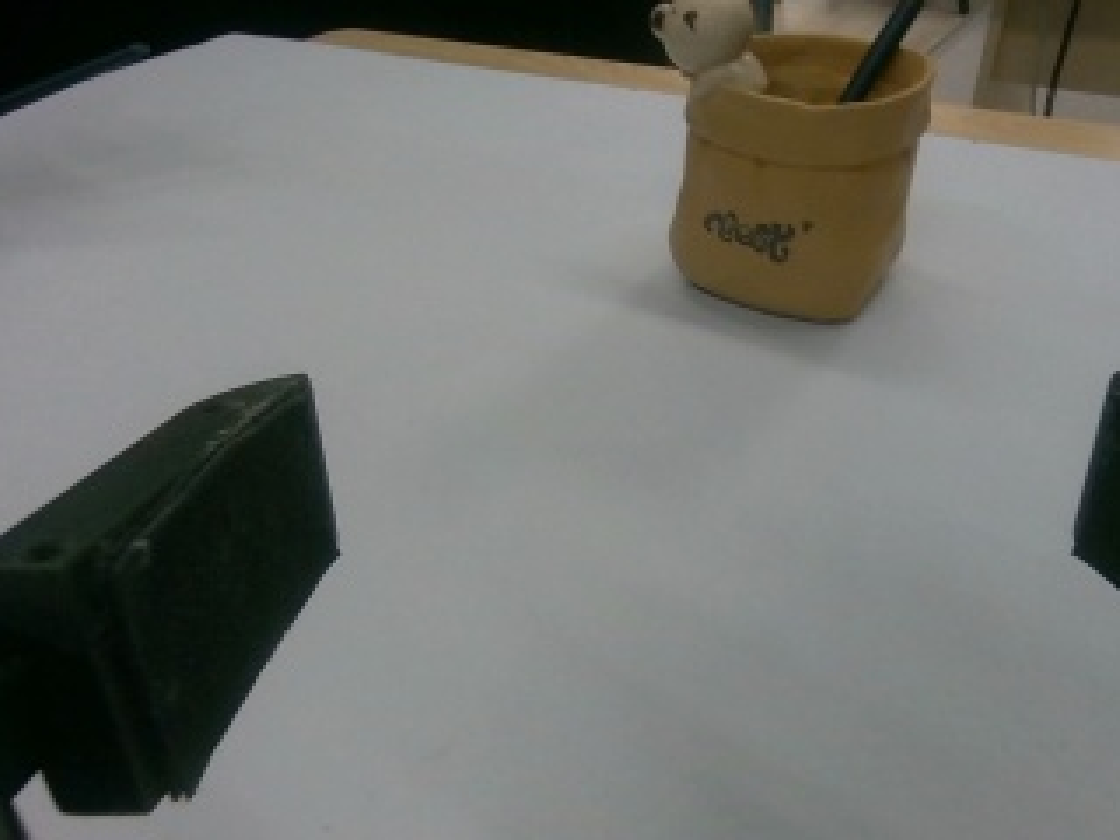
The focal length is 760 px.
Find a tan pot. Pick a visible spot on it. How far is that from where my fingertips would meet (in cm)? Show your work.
Where the fingertips would meet: at (709, 464), depth ~ 11.2 cm
Tan pot: at (796, 166), depth ~ 23.0 cm
Forward = object depth - fingertip depth = 23.0 - 11.2 = 11.8 cm
Right of the fingertips ~ 3.6 cm
Down from the fingertips ~ -8.3 cm
Distance = sqrt(forward**2 + right**2 + down**2) = sqrt(11.8**2 + 3.6**2 + (-8.3)**2) = 14.9 cm
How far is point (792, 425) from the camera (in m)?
0.23
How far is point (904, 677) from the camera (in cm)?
16.3
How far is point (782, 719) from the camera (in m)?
0.16
